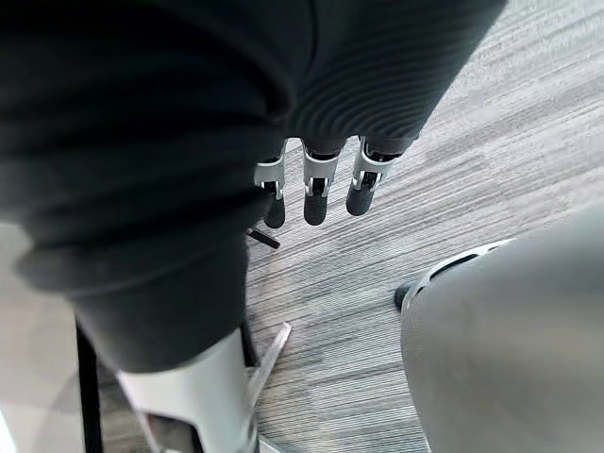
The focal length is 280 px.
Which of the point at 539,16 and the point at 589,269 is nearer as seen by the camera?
the point at 589,269

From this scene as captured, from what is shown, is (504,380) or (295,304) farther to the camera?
(295,304)

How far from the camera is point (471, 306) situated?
12.9cm

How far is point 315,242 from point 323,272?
0.070 meters

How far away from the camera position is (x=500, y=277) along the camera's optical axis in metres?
0.123

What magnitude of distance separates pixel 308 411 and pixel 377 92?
67.3 cm

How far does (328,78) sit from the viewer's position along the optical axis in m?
0.066

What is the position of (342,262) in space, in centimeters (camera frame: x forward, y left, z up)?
(61.5, -10.7, -5.4)

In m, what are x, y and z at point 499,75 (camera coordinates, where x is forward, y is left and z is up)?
(0.535, -0.391, 0.306)

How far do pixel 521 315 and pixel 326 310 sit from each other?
0.524m

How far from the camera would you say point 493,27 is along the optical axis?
1.789ft

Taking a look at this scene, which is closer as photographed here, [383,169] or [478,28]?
[478,28]

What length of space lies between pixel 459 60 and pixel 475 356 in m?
0.114

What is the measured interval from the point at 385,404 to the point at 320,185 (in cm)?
54.8

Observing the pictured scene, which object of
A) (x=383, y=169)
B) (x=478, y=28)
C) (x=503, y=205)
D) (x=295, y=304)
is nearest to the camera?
(x=478, y=28)

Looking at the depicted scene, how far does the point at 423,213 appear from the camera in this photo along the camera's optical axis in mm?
561

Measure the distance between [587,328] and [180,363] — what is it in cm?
12.4

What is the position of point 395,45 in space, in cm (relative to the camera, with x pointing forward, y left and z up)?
(6.0, -2.2, 4.0)

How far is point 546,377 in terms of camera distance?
0.319ft

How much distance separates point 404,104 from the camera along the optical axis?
77mm

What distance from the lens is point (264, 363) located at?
621mm

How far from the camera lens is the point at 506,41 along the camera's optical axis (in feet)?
1.756

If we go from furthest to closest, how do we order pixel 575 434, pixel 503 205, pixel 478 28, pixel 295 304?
pixel 295 304 → pixel 503 205 → pixel 575 434 → pixel 478 28
